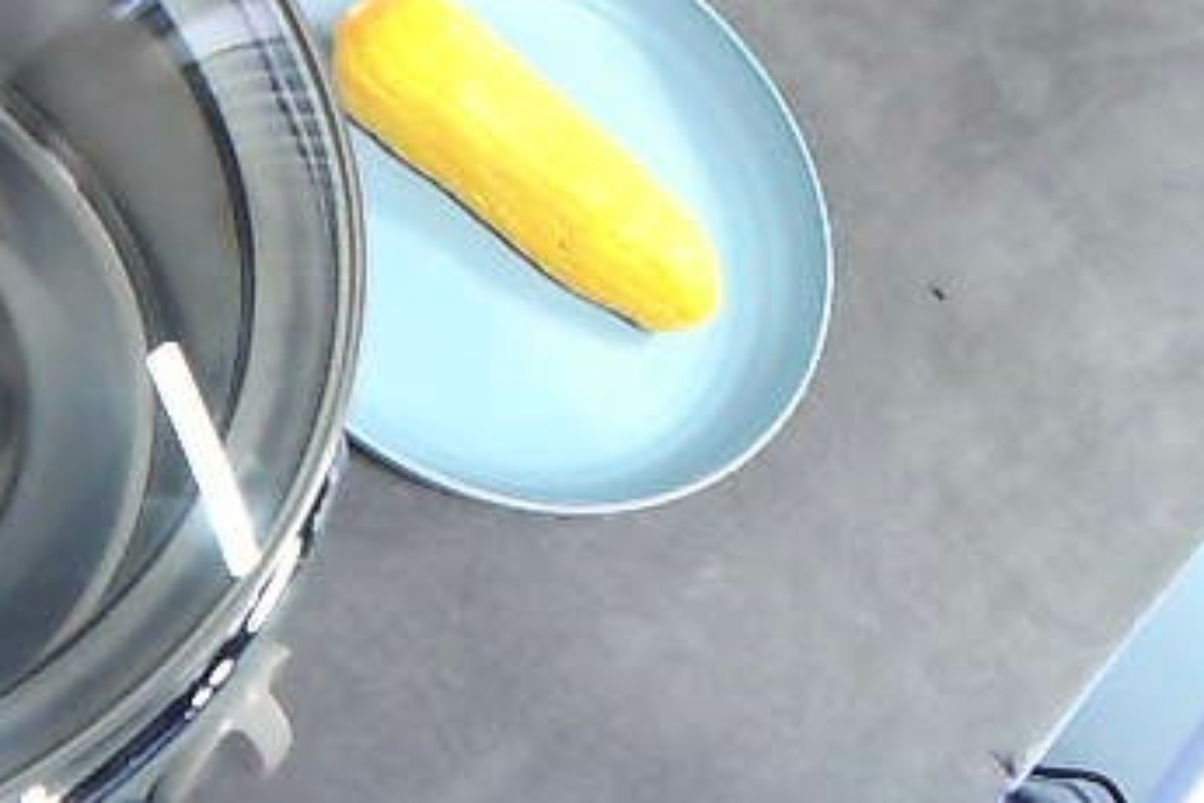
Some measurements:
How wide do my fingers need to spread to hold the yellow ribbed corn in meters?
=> 0.042 m
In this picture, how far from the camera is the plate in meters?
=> 0.461 m
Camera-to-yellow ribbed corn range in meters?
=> 0.446 m
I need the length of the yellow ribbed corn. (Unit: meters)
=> 0.136 m
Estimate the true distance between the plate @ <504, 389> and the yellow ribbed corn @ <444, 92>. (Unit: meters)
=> 0.085 m
